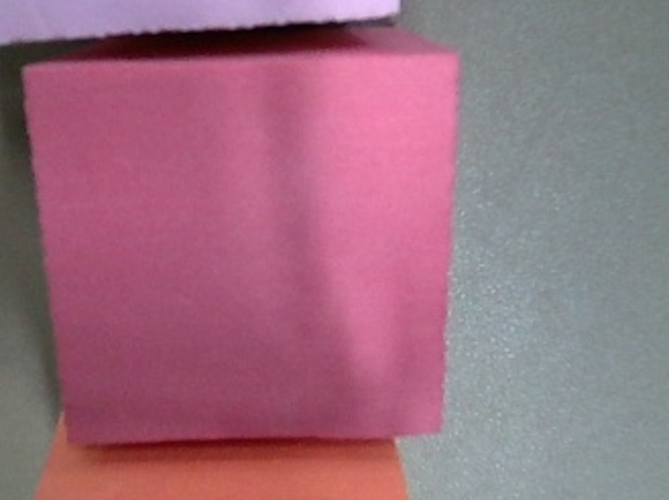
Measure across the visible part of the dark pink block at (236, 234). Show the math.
Physical size ≈ 5.8 cm
Edges: (44, 238), (451, 231)
Size in pixels = √((451 − 44)² + (238 − 231)²) = 407 px
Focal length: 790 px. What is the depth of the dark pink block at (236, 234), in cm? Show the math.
Distance from the camera = focal length × physical size / size in pixels = 790 × 5.8 / 407 = 11.3 cm
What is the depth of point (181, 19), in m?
0.103
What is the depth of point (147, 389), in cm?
11.7
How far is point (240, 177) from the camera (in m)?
0.109
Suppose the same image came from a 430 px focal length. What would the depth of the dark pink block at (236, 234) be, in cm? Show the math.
Distance from the camera = focal length × physical size / size in pixels = 430 × 5.8 / 407 = 6.1 cm
